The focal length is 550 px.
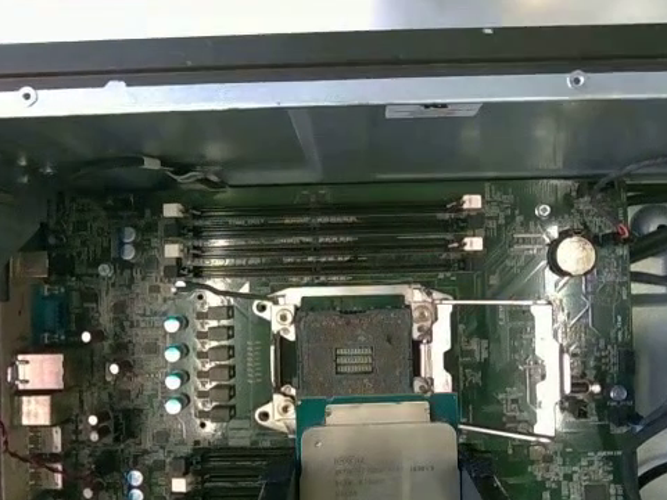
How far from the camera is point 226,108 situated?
0.458 ft

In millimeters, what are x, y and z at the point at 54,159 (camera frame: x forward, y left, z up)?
(229, 115, 37)

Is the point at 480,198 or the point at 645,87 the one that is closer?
the point at 645,87

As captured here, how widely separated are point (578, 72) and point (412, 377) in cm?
17.7

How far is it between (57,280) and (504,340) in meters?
0.23

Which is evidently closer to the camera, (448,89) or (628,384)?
(448,89)

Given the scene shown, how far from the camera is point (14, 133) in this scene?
0.20 meters

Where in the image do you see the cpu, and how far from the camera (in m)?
[377, 493], 0.147 m

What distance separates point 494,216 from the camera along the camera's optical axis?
0.929 ft

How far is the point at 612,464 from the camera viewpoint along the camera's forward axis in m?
0.27

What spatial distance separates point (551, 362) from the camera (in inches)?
9.08

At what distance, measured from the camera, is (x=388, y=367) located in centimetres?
27.6

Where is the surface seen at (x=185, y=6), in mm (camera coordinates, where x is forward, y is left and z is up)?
(306, 81, 134)

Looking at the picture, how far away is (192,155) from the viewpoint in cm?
24.1

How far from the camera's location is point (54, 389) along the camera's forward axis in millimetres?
262

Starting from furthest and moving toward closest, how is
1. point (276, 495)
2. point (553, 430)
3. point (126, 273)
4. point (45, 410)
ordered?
point (126, 273) → point (45, 410) → point (553, 430) → point (276, 495)

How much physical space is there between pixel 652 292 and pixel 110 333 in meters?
0.29

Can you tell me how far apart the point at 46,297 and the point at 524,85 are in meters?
0.25
